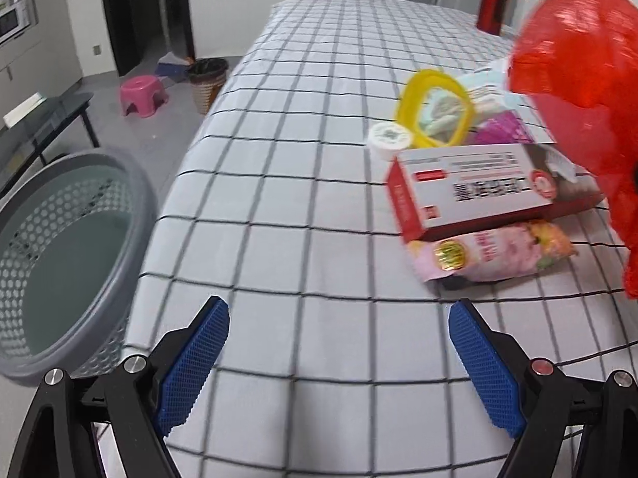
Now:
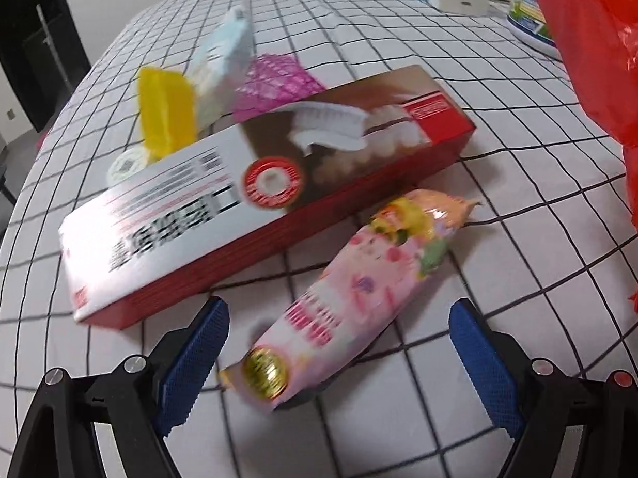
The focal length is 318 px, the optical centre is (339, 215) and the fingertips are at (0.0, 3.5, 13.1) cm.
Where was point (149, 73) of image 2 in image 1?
[422, 73]
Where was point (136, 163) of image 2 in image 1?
[401, 136]
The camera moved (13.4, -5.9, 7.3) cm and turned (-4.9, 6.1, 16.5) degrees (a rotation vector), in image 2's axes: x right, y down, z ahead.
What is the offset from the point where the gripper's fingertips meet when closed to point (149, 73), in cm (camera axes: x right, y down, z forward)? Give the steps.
Match in image 1: (422, 73)
Lens distortion: too large to triangulate
Depth ≈ 15.9 cm
Right of the camera ≈ -12.0 cm
Down from the camera ≈ -9.0 cm
Offset = (right, down, depth) - fingertips = (-12.0, -9.0, 15.9) - (0.0, 3.5, 13.1) = (-12.0, -12.5, 2.8) cm
Between the fingers? no
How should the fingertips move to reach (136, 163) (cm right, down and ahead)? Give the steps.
Match in image 1: (401, 136)
Lens distortion: too large to triangulate
Depth ≈ 17.4 cm
Right of the camera ≈ -13.3 cm
Down from the camera ≈ -3.4 cm
Offset = (right, down, depth) - fingertips = (-13.3, -3.4, 17.4) - (0.0, 3.5, 13.1) = (-13.3, -6.9, 4.3) cm
Between the fingers? no
